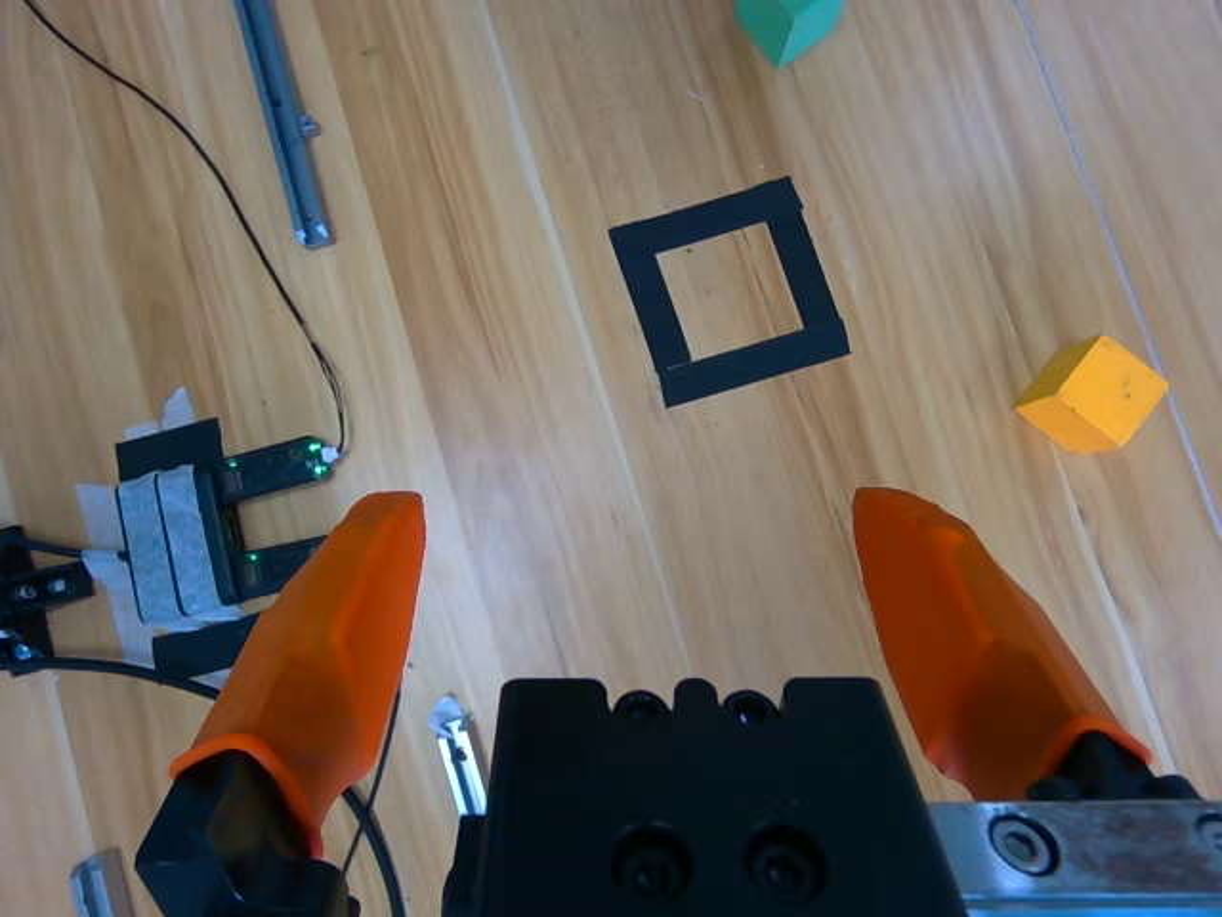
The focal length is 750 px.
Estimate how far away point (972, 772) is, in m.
0.111
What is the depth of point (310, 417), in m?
0.393
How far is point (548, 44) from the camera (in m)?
0.411
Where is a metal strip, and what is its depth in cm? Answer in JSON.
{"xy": [279, 115], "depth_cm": 39.3}
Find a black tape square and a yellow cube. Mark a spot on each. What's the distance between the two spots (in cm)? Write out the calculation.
Black tape square: pixel (705, 213), depth ≈ 40.2 cm
Yellow cube: pixel (1091, 392), depth ≈ 35.3 cm
Difference across the image ≈ 20.5 cm
Depth difference = 40.2 - 35.3 = 4.9 cm
Straight-line distance = sqrt(difference across the image^2 + depth difference^2) = sqrt(20.5^2 + 4.9^2) = 21.1 cm
